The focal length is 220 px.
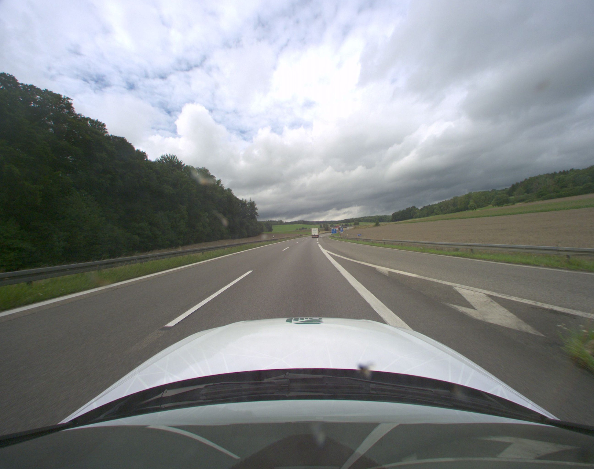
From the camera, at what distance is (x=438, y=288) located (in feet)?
19.3

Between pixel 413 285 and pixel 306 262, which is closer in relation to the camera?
pixel 413 285

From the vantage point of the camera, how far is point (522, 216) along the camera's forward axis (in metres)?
66.5

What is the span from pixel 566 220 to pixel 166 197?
91.2 m

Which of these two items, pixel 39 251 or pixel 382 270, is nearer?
pixel 382 270

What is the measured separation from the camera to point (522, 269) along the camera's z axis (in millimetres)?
8288

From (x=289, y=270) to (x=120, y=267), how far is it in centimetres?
644

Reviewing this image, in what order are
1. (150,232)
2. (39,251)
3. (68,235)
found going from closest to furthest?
(39,251) → (68,235) → (150,232)

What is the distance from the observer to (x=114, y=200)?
66.0m

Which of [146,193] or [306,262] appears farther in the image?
[146,193]

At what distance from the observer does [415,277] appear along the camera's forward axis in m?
7.49

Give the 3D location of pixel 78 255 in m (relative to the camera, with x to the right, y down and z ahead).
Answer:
(-41.66, 4.08, 41.58)

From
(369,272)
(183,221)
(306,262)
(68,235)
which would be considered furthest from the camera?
(183,221)

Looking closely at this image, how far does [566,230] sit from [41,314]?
44.0m

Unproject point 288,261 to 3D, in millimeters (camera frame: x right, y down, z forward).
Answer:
(-723, 1584, 12561)

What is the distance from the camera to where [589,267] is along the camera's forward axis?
760 centimetres

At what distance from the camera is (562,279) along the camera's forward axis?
6.61 m

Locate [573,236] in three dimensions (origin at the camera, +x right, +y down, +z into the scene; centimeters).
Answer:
(2801, 30, 2281)

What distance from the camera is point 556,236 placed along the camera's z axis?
79.4 ft

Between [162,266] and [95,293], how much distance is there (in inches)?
155

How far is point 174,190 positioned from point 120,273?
7648 cm

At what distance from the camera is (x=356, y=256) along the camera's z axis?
14987 mm

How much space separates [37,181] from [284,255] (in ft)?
154
